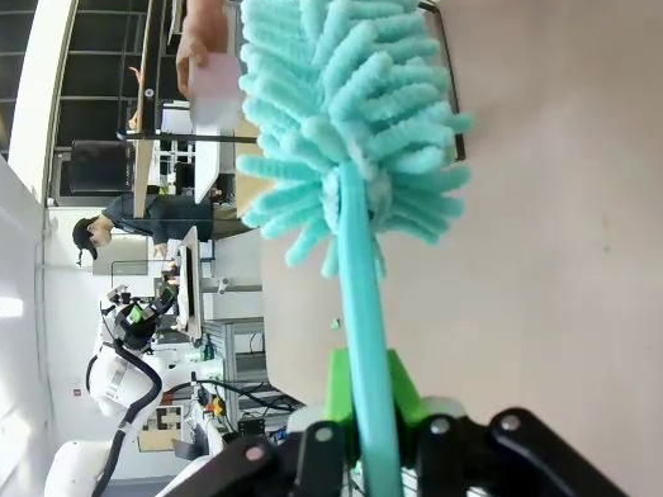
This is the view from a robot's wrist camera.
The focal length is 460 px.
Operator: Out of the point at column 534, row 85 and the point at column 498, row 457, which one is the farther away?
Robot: the point at column 534, row 85
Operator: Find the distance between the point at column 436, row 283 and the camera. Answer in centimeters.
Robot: 55.0 cm
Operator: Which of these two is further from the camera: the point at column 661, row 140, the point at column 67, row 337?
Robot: the point at column 67, row 337
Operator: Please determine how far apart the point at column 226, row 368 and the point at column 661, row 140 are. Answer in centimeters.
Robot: 233.7 cm
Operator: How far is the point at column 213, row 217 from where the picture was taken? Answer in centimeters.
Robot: 257.4 cm
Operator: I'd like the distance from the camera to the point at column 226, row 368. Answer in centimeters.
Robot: 235.3 cm
